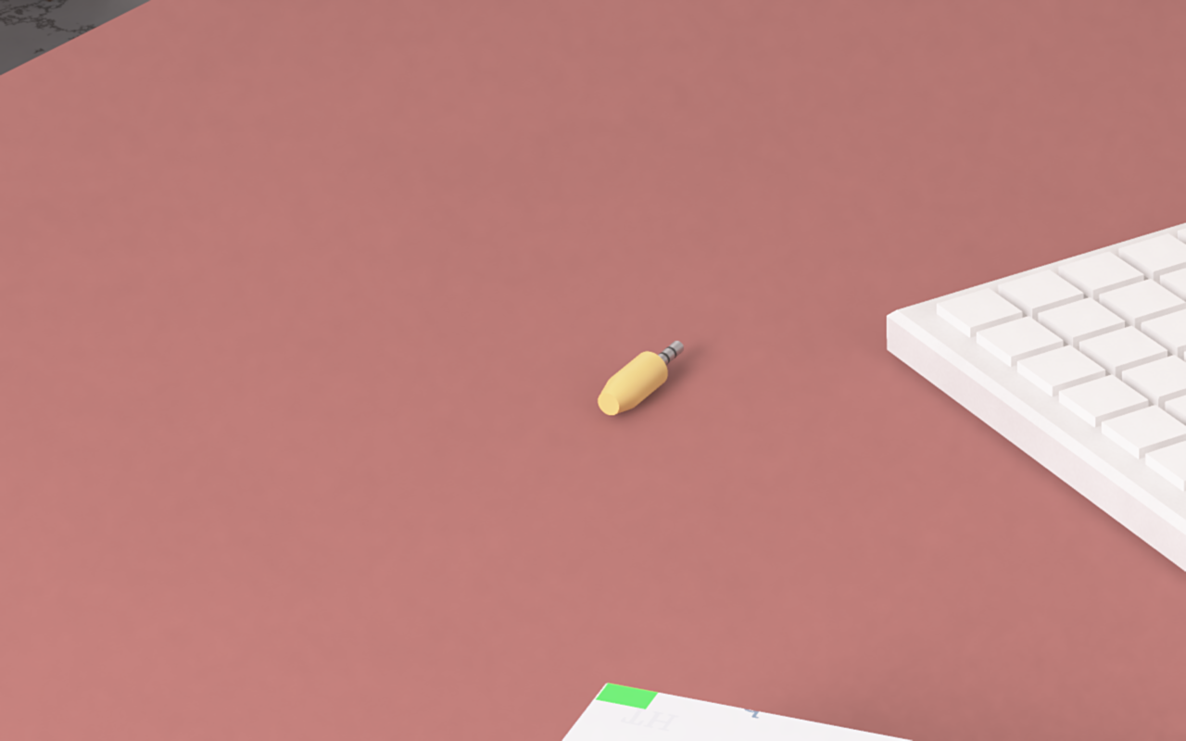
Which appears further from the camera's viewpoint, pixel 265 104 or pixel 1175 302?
pixel 265 104

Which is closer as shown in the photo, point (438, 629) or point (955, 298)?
point (438, 629)

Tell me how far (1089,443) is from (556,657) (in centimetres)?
14.9

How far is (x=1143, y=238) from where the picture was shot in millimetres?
1237

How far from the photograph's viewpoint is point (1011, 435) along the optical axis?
3.828 ft

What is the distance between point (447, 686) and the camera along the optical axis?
108.1cm

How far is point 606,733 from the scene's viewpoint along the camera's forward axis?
0.99 meters

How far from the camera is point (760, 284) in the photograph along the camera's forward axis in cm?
125.4

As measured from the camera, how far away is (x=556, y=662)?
108.8cm

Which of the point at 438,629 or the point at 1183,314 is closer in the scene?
the point at 438,629

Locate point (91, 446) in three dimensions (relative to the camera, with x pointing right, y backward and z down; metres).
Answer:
(-0.129, -1.191, 0.020)

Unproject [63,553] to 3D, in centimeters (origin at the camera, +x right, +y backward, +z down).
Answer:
(-13.1, -114.3, 4.5)

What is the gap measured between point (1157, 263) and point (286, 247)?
24.4cm

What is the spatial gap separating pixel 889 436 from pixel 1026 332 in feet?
0.15

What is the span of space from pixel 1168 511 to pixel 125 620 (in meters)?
0.25

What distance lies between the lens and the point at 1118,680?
1.07 m

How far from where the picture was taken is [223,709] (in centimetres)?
107.7
